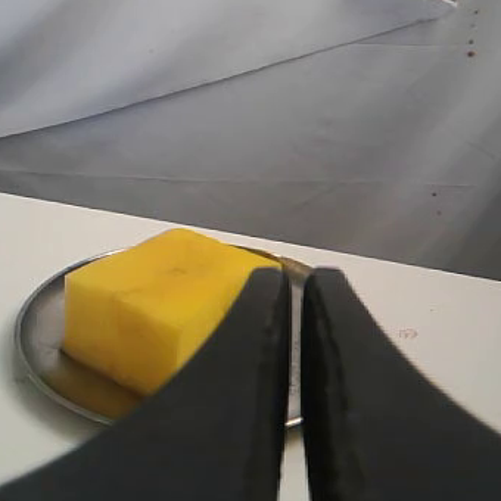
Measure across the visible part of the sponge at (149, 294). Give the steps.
True span ≈ 12.7 cm
Edge pixels: (83, 363), (205, 237)
Apparent span = √((205 − 83)² + (363 − 237)²) = 175 px
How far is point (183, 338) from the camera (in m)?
0.440
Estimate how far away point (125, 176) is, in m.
1.297
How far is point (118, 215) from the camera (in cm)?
76.0
